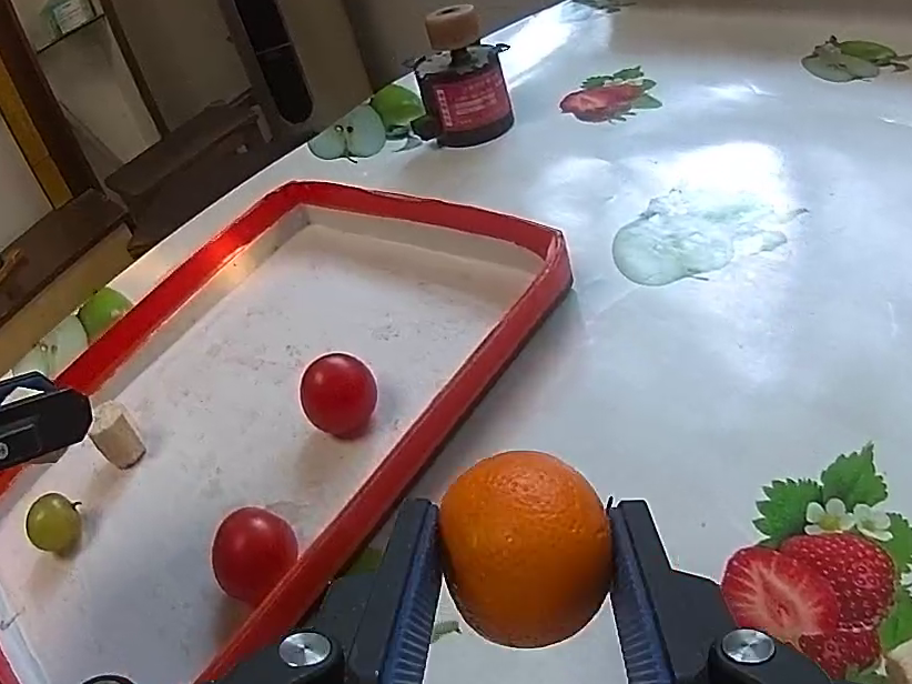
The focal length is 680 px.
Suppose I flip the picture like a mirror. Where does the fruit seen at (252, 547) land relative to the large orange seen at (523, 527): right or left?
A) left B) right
B) right
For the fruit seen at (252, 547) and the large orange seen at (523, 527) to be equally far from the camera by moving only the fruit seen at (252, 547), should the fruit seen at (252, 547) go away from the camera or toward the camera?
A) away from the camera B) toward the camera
B) toward the camera
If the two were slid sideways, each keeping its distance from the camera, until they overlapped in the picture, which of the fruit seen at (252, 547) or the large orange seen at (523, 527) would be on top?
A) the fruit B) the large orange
B) the large orange
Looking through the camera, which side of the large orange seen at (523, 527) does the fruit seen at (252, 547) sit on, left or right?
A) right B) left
B) left
